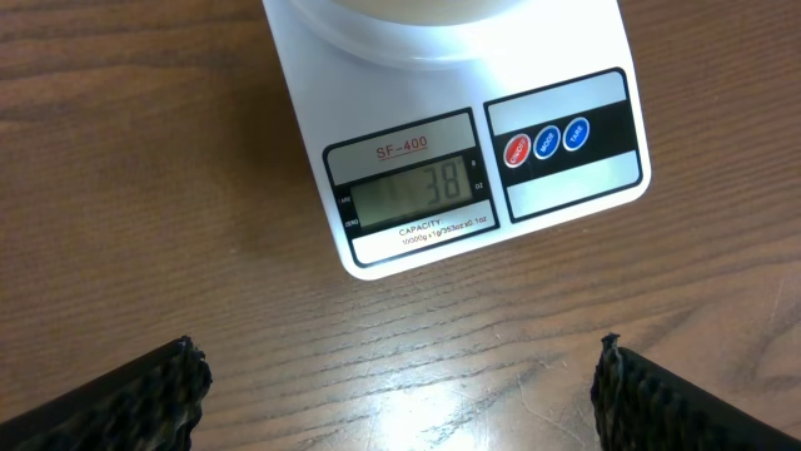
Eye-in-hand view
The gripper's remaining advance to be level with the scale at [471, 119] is 4 inches.
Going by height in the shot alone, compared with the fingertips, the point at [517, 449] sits lower.
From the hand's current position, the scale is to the right.
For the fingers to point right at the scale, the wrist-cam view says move up.
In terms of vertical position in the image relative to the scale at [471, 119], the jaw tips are further down.
